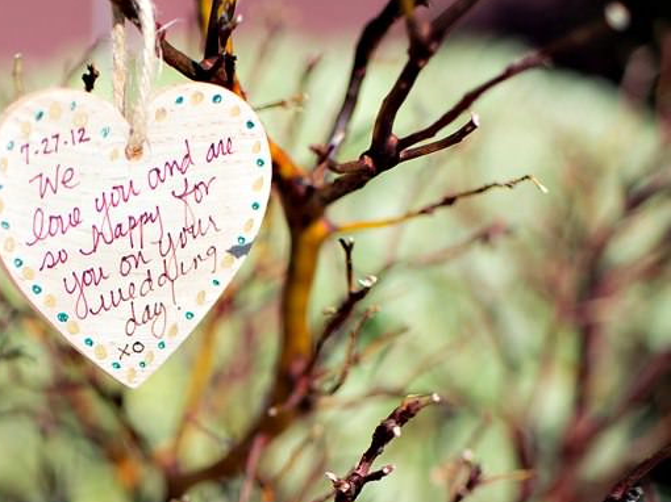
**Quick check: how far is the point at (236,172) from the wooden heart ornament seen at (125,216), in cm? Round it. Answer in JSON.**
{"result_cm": 3}

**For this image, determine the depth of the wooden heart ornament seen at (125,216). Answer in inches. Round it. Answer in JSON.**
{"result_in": 18}

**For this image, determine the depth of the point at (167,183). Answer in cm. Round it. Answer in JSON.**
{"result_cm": 45}

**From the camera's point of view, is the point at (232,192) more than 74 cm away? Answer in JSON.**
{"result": false}

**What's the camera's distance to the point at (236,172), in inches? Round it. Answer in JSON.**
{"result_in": 18}

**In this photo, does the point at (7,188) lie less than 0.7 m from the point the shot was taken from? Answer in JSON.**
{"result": true}

